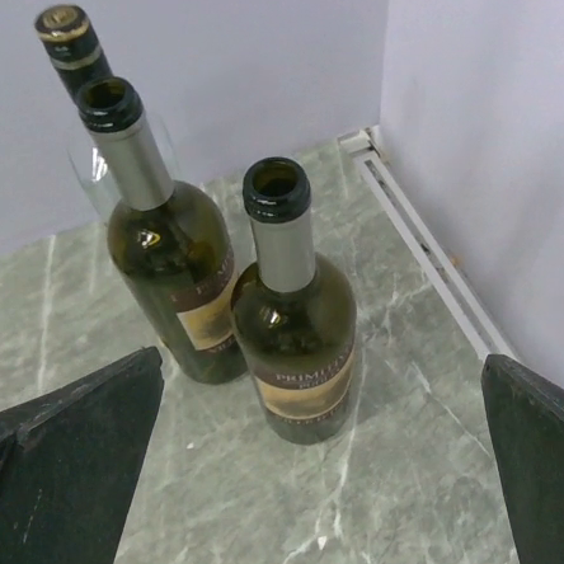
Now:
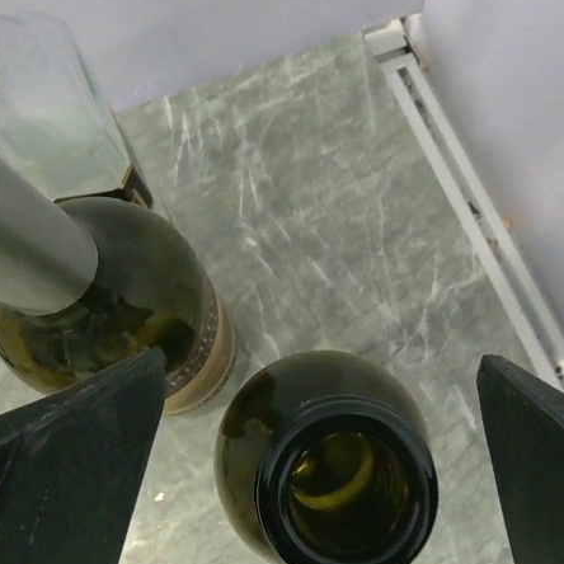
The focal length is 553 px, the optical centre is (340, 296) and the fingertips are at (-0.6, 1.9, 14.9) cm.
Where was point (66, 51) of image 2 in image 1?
[162, 131]
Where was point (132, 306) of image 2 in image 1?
[185, 225]
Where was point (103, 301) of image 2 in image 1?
[169, 215]
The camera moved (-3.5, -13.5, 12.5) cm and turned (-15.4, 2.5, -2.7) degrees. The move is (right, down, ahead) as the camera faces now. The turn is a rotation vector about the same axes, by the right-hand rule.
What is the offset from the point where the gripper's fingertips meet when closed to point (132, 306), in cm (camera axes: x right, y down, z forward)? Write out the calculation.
Same point in image 1: (185, 225)
Lens distortion: small
With the camera's turn undone = (185, 225) rotated by (15.4, -2.5, 2.7) degrees = (153, 53)
Shift in y = 53 - 306 = -253 px
Pixels from centre = 53 - 296 = -243 px
Depth = (focal length · move down - pixels from centre · move ahead) / shift = (553 · (-13.5) - (-243) · 12.5) / (-253) = (-7465.5 - (-3037.5)) / (-253) = -4428 / (-253) = 17.5 cm
Right of the camera = (x - centre x) · depth / focal length = (132 - 340) · 17.5 / 553 = -6.6 cm
Down from the camera = (y - centre y) · depth / focal length = (306 - 296) · 17.5 / 553 = 0.3 cm
From the fingertips = (right, down, depth) - fingertips = (-6.6, 0.3, 17.5) - (-0.6, 1.9, 14.9) = (-6.0, -1.6, 2.6) cm
Between the fingers? no
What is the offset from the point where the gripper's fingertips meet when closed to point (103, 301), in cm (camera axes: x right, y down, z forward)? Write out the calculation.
Same point in image 1: (169, 215)
Lens distortion: small
With the camera's turn undone = (169, 215) rotated by (15.4, -2.5, 2.7) degrees = (135, 41)
Shift in y = 41 - 301 = -260 px
Pixels from centre = 41 - 296 = -255 px
Depth = (focal length · move down - pixels from centre · move ahead) / shift = (553 · (-13.5) - (-255) · 12.5) / (-260) = (-7465.5 - (-3187.5)) / (-260) = -4278 / (-260) = 16.5 cm
Right of the camera = (x - centre x) · depth / focal length = (103 - 340) · 16.5 / 553 = -7.1 cm
Down from the camera = (y - centre y) · depth / focal length = (301 - 296) · 16.5 / 553 = 0.1 cm
From the fingertips = (right, down, depth) - fingertips = (-7.1, 0.1, 16.5) - (-0.6, 1.9, 14.9) = (-6.5, -1.8, 1.6) cm
Between the fingers? no
